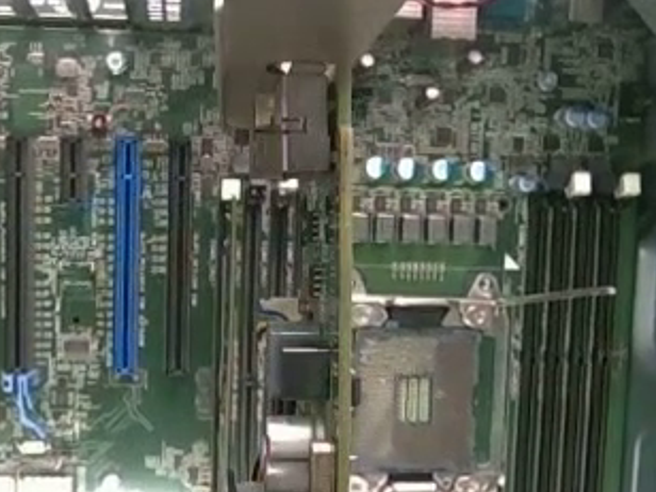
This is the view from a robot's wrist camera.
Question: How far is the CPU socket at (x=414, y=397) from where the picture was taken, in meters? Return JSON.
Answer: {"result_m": 0.341}

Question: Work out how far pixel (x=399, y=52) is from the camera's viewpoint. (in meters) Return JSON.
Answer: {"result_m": 0.339}

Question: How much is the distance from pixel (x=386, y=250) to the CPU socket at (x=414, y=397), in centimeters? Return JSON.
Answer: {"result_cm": 6.0}

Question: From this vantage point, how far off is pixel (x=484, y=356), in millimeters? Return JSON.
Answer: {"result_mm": 346}

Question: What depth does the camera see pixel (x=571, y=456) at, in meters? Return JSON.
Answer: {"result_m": 0.352}

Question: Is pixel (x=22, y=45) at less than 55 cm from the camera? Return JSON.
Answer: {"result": true}

